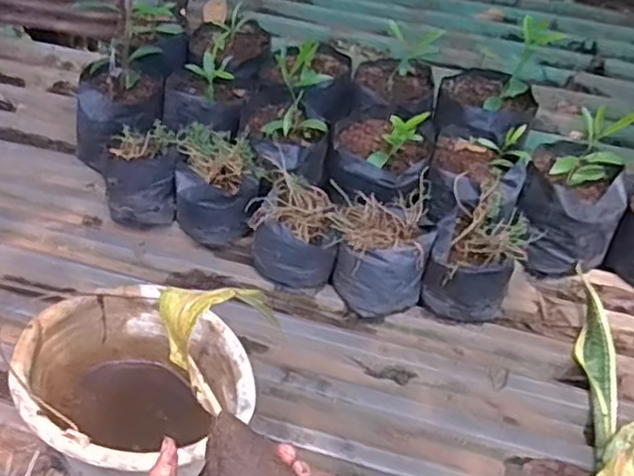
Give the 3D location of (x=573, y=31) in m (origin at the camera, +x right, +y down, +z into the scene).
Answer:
(0.580, -0.472, 1.622)

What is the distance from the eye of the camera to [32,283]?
3.149ft

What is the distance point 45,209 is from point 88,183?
11.0 cm

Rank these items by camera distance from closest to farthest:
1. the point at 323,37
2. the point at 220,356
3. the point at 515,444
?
the point at 220,356 < the point at 515,444 < the point at 323,37

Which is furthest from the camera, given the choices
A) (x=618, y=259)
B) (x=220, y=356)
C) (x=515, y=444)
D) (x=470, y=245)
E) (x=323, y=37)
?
(x=323, y=37)

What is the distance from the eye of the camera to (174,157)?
101.4 centimetres

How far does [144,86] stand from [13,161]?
26.7 centimetres

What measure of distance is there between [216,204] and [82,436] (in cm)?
45.1

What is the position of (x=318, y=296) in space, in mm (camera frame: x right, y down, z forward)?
(1, 87, 998)

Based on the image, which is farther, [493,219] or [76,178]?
[76,178]

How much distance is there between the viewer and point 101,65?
109.3 cm

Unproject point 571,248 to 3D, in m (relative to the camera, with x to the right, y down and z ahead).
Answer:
(0.365, 0.016, 1.021)

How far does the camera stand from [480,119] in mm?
1098

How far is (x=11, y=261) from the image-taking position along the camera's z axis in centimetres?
98.4

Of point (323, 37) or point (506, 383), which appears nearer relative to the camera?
point (506, 383)

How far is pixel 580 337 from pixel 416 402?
274mm

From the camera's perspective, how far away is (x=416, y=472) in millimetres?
828

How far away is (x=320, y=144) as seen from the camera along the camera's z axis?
105.0 centimetres

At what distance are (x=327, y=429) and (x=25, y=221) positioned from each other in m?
0.582

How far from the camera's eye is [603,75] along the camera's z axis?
1.493m

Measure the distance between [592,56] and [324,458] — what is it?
1.133 m

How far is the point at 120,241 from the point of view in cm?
102.6

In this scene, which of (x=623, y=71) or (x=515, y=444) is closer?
(x=515, y=444)
